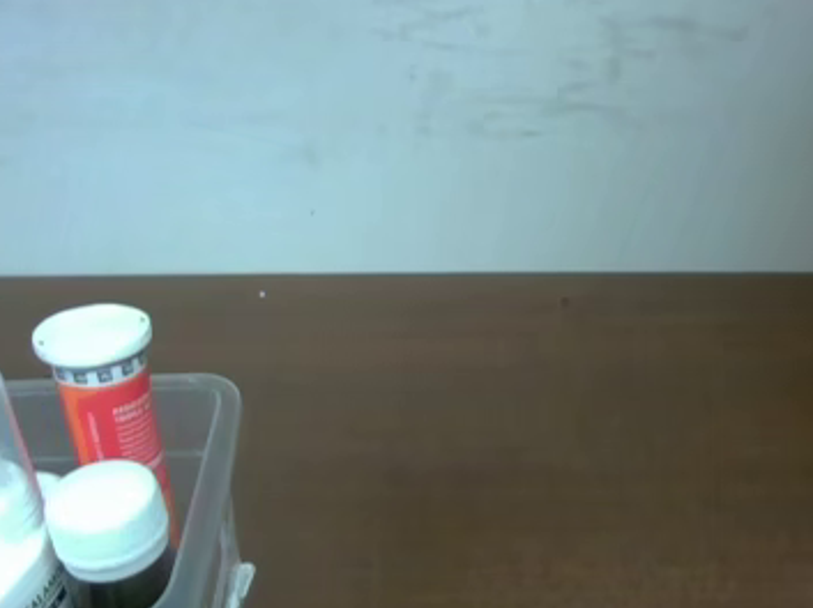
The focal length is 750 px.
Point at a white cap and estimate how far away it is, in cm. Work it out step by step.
Location: (107, 505)
Edge pixels: (92, 463), (121, 579)
Span in the image = sqrt((121 - 92)^2 + (579 - 463)^2) = 120 px
Real span: about 3.4 cm
Depth = focal length * real span / span in the image = 750 * 3.4 / 120 = 21.2 cm
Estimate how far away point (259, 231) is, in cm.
61.4
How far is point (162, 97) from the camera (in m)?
0.56
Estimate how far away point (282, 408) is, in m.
0.45
